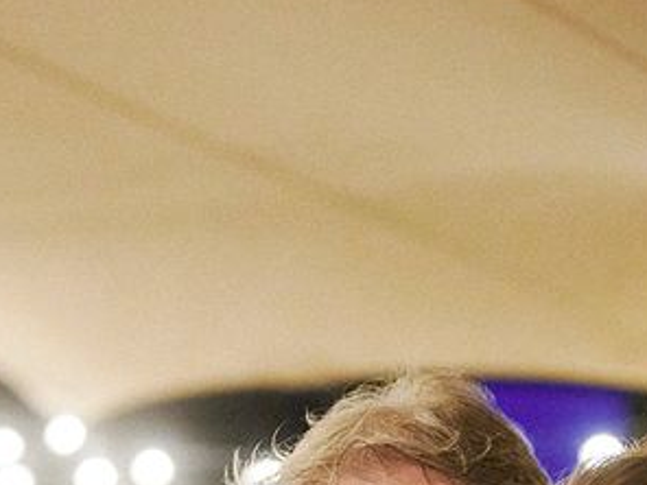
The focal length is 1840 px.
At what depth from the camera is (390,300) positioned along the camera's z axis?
406cm

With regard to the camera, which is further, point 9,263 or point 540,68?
point 9,263

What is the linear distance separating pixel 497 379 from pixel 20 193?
123cm

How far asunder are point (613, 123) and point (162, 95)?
78 cm

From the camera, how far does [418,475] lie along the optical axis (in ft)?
5.38

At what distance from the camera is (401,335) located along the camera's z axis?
419 centimetres

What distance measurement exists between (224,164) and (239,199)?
179 mm

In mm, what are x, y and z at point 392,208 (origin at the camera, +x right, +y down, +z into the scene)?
(136, -67, 3642)

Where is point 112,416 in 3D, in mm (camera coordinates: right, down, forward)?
(-533, 440, 4681)

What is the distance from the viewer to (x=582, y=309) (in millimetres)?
3948

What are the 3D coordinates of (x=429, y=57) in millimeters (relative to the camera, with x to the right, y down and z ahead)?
(168, -292, 2920)

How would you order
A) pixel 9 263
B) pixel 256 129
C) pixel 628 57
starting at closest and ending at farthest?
pixel 628 57 < pixel 256 129 < pixel 9 263

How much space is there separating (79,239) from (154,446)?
36.6 inches

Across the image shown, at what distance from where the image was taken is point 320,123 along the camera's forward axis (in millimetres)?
3263

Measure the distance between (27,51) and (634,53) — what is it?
1016mm

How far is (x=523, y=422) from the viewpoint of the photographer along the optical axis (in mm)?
4320

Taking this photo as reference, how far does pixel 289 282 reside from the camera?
404cm

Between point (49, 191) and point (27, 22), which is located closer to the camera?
point (27, 22)

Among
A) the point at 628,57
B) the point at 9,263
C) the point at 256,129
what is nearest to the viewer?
the point at 628,57

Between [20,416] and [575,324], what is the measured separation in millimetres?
1520

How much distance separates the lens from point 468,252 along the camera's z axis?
3.79m

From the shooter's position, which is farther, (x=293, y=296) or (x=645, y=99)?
(x=293, y=296)

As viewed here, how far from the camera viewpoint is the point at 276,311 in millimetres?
4191
